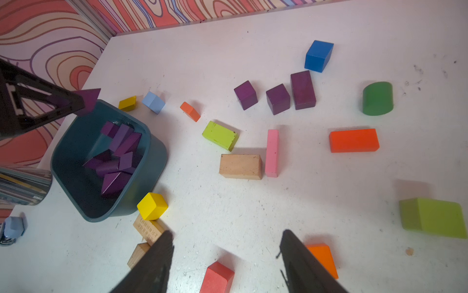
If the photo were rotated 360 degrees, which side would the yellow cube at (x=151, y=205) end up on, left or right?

left

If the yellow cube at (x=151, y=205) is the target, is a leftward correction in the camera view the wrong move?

no

